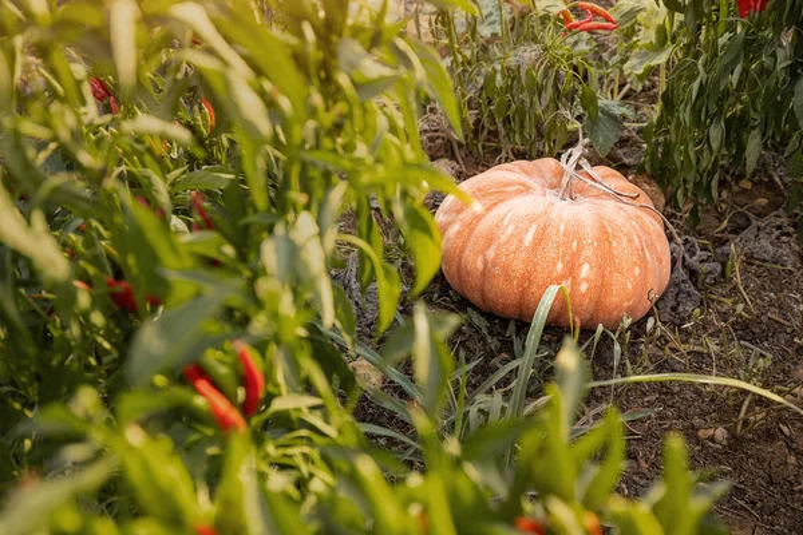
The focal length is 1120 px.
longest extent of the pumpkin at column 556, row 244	31 cm
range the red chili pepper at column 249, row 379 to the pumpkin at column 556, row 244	69 cm
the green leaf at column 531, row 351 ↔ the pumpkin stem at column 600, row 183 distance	38 cm
